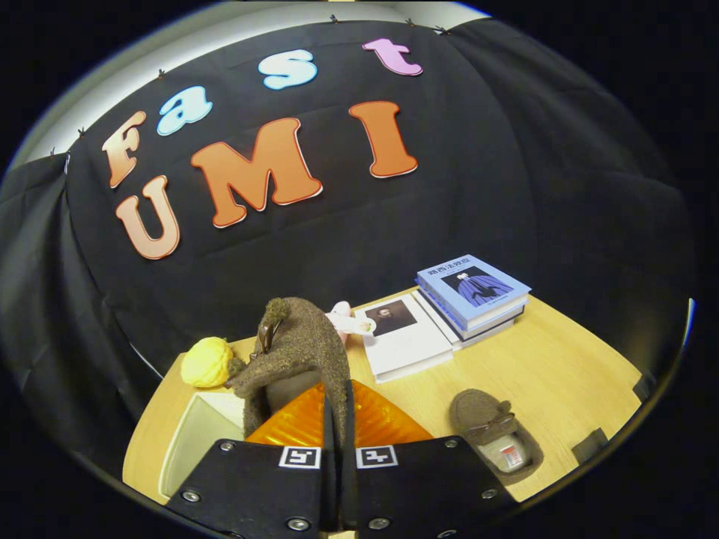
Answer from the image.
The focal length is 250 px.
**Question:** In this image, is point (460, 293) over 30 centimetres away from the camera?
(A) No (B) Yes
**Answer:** B

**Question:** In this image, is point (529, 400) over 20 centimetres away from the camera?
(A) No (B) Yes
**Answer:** B

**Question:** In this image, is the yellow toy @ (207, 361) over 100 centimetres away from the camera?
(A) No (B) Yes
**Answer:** A

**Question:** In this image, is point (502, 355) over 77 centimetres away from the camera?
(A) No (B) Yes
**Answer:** A

